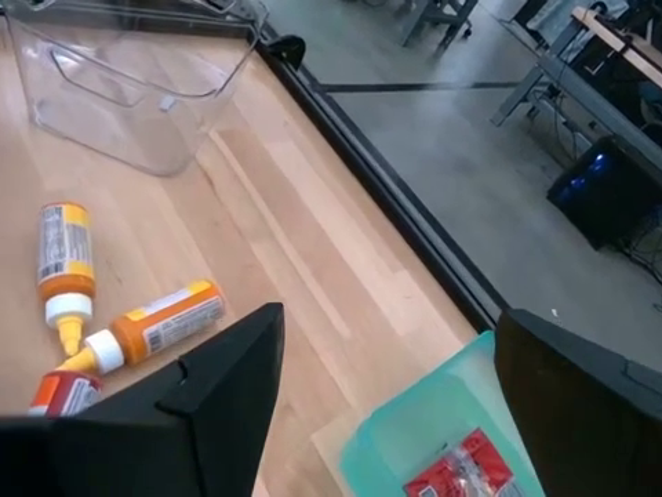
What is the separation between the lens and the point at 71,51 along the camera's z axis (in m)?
0.37

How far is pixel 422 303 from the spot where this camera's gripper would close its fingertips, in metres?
0.39

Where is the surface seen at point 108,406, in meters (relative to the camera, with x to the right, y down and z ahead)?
(-0.030, 0.021, 0.062)

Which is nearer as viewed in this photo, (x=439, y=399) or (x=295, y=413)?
(x=295, y=413)

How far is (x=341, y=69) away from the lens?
102.71 inches

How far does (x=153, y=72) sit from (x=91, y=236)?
0.26 metres

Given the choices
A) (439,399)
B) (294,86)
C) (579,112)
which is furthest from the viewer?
(579,112)

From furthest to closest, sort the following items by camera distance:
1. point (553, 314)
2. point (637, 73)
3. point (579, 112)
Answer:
point (579, 112), point (637, 73), point (553, 314)

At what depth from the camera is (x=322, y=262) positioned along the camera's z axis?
46.7 centimetres

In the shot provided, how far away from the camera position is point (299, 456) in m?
0.34

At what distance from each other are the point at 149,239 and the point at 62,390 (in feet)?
0.52

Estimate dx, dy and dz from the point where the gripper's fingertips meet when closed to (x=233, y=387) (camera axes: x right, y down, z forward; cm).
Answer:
(-3.1, 0.5, -3.6)

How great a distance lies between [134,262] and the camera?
15.01 inches

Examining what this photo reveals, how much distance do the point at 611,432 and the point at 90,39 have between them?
63.5 cm

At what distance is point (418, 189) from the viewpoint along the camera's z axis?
217.0 centimetres

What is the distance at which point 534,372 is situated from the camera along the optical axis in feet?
0.28

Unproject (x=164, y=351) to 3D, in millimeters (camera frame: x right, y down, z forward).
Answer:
(-125, 78, 345)

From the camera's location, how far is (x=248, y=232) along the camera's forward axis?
0.45 metres

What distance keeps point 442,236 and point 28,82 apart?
1791 millimetres

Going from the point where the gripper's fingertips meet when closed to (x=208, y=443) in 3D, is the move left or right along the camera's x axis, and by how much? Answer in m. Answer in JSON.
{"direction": "left", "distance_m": 0.033}

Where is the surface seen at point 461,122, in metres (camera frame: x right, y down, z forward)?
(0.843, -0.815, 2.850)

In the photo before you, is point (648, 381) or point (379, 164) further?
point (379, 164)

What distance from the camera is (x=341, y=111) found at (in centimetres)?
232.5

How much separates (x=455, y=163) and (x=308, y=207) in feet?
7.04

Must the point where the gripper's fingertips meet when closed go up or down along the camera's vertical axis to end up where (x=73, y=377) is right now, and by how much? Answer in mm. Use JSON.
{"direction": "down", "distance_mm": 61}

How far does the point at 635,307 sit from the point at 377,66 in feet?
6.73

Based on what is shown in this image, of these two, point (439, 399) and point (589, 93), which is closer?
point (439, 399)
